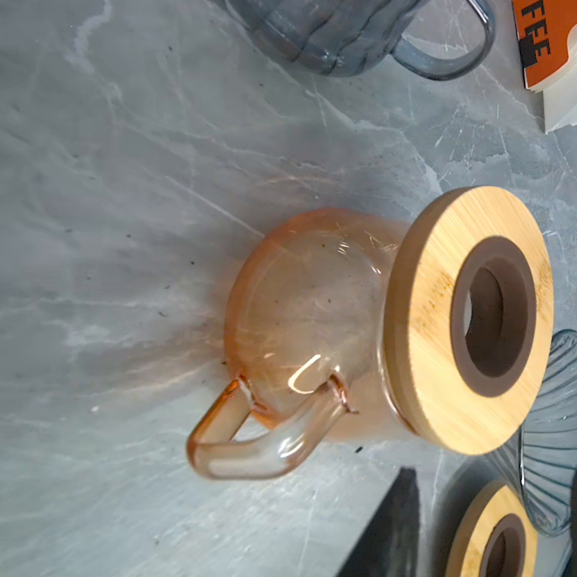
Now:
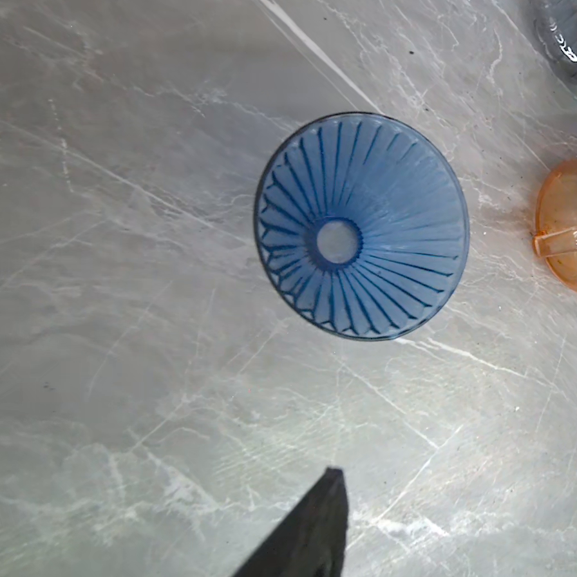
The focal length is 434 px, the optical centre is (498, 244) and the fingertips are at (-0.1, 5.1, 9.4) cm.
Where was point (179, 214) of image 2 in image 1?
out of view
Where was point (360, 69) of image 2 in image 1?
out of view
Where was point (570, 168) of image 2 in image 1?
[304, 225]
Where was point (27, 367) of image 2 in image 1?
out of view
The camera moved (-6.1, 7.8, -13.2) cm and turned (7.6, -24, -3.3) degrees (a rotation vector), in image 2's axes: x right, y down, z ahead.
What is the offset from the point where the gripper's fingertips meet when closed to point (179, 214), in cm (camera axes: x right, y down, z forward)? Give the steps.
Same point in image 1: out of view, so can't triangulate
Estimated depth ≈ 22.0 cm
Right of the camera = (x − centre x) × depth ÷ focal length = (179 − 498) × 22.0 ÷ 434 = -16.2 cm
Down from the camera = (y − centre y) × depth ÷ focal length = (214 − 244) × 22.0 ÷ 434 = -1.5 cm
Offset = (right, down, depth) − fingertips = (-16.2, -1.5, 22.0) − (-0.1, 5.1, 9.4) = (-16.1, -6.6, 12.6) cm
Would the fingertips close on that exact spot? no
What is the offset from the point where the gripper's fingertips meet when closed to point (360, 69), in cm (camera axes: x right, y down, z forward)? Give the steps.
Same point in image 1: out of view, so can't triangulate
Estimated depth ≈ 27.8 cm
Right of the camera ≈ -8.8 cm
Down from the camera ≈ -10.5 cm
Offset = (right, down, depth) − fingertips = (-8.8, -10.5, 27.8) − (-0.1, 5.1, 9.4) = (-8.7, -15.6, 18.4) cm
Would the fingertips close on that exact spot? no
